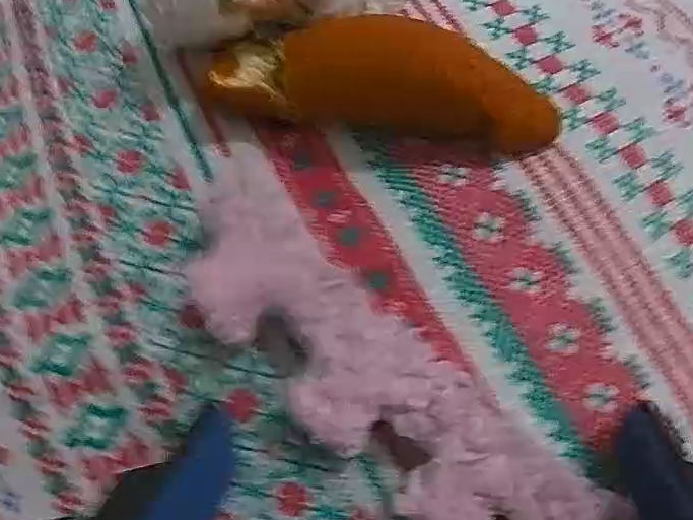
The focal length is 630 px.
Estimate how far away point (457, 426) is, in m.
0.113
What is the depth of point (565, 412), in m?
0.126
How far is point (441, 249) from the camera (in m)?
0.138
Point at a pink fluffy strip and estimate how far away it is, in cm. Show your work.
Position in the image: (366, 372)
Edges: (394, 508), (493, 402)
Span in the image = sqrt((493 - 394)^2 + (508 - 402)^2) = 145 px
Real span: about 2.8 cm
Distance = focal length * real span / span in the image = 630 * 2.8 / 145 = 12.2 cm
